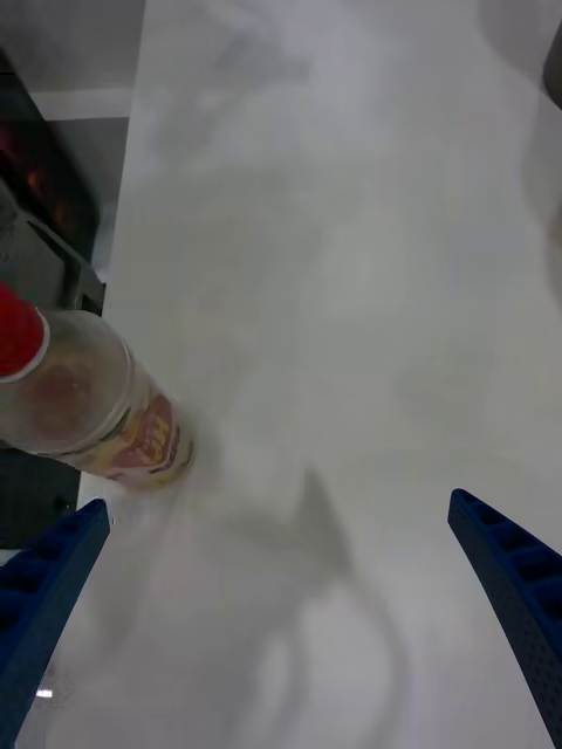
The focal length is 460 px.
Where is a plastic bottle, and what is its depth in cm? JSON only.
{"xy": [88, 410], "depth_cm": 19.0}
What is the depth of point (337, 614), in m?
0.299
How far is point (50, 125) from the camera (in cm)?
112.8
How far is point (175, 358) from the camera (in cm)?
36.2
